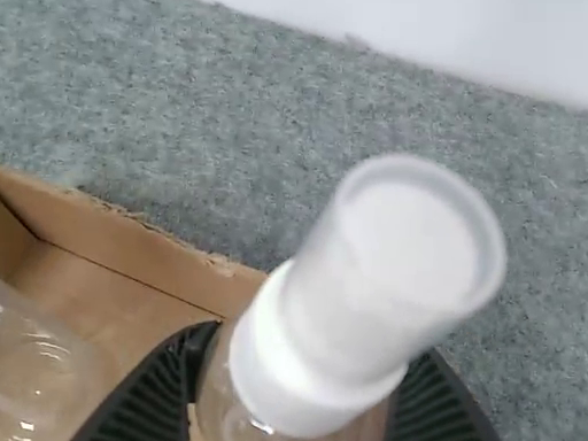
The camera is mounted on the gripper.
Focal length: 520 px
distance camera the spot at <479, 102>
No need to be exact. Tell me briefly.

Approximately 36 cm.

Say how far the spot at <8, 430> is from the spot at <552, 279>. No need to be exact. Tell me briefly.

Best guess: 29 cm.

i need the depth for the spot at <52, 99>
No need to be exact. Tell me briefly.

Around 33 cm.

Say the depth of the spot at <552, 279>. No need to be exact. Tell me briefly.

30 cm or so.

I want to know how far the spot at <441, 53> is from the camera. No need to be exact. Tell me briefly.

Around 36 cm.

